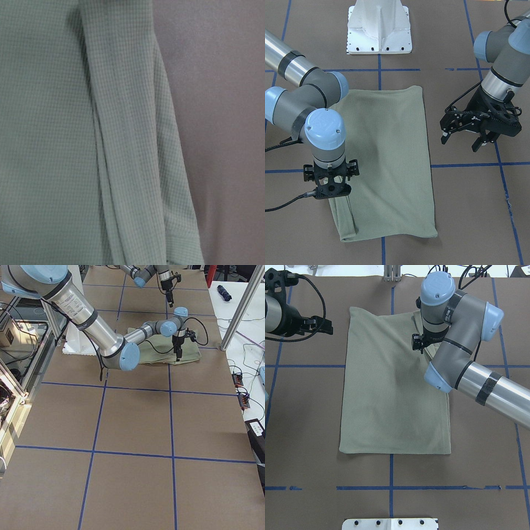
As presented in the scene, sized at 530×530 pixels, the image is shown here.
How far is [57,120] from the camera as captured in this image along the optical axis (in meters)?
0.17

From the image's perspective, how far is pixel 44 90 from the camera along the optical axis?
17.1 centimetres

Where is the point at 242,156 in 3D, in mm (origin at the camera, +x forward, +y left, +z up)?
(183, -80, -18)

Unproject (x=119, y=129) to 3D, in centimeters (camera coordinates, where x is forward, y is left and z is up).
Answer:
(16.7, 0.9, 0.2)

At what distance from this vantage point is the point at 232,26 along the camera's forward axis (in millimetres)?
189

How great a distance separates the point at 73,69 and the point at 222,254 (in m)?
0.16

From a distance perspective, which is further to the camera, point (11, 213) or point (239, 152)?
point (239, 152)

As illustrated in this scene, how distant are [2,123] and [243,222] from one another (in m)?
0.18

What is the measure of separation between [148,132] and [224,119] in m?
0.06

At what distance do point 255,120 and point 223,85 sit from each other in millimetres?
36

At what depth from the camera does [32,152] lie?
0.17 meters

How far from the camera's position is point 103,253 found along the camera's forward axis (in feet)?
0.55

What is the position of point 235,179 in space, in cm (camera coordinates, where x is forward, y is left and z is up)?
(18.2, -7.4, -3.4)

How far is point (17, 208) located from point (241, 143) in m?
0.16

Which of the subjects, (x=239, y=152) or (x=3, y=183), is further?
(x=239, y=152)

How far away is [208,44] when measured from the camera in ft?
0.61

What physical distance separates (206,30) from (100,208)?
14.7cm

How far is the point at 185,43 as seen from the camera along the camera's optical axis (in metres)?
0.18

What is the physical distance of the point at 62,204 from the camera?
167 mm

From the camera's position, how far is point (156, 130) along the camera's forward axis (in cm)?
17.7
